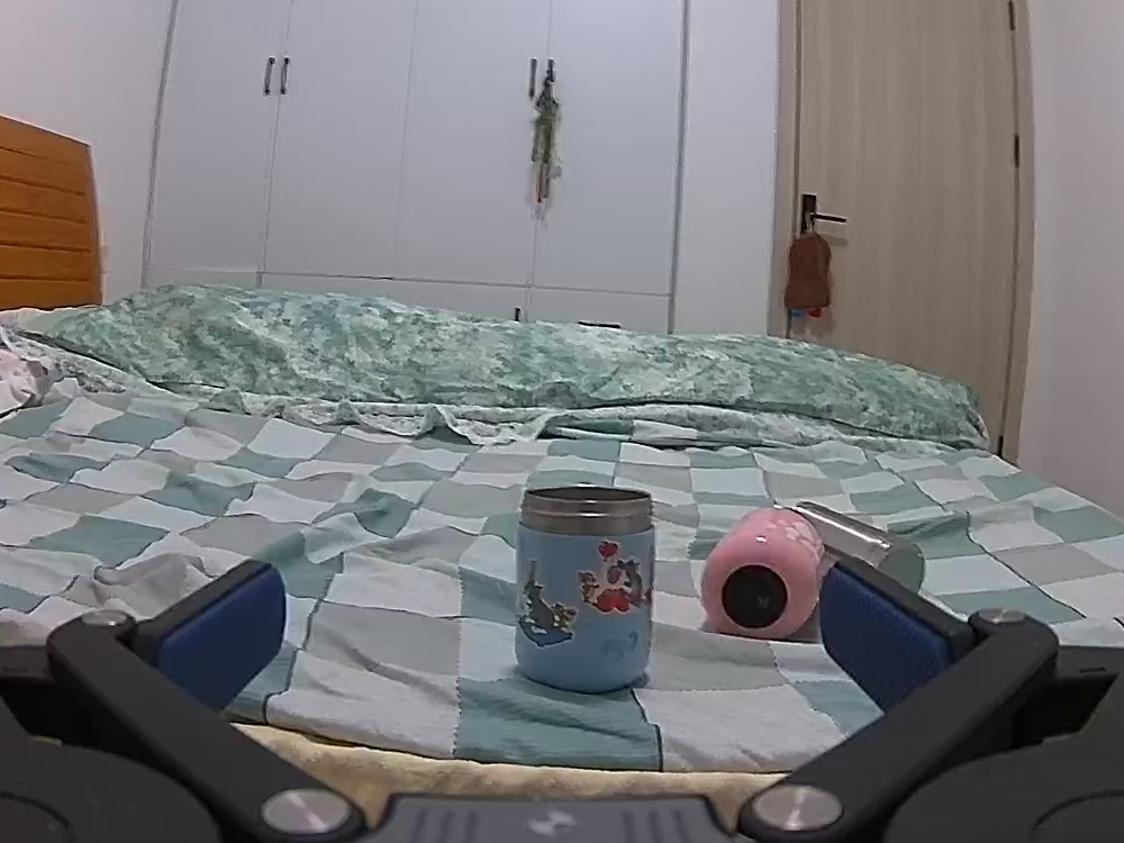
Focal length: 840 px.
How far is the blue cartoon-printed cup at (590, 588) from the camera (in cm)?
48.2
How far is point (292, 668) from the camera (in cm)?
43.6
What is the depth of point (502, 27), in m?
2.477
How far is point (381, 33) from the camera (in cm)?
248.6
